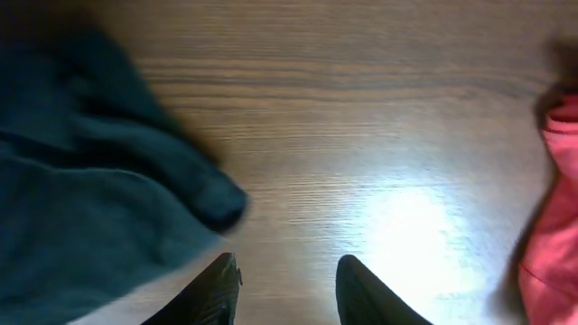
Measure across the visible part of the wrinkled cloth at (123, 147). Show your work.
Real size ≈ 20.3 cm
Endpoints: (123, 53), (123, 294)
Apparent size = 294 - 53 = 241 px
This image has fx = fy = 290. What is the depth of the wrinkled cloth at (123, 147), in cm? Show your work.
Depth = focal length * real size / apparent size = 290 * 20.3 / 241 = 24.4 cm
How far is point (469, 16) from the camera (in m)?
0.223
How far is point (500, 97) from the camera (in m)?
0.240
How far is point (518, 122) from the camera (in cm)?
24.7
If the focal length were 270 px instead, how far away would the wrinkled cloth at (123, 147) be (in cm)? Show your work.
Depth = focal length * real size / apparent size = 270 * 20.3 / 241 = 22.7 cm
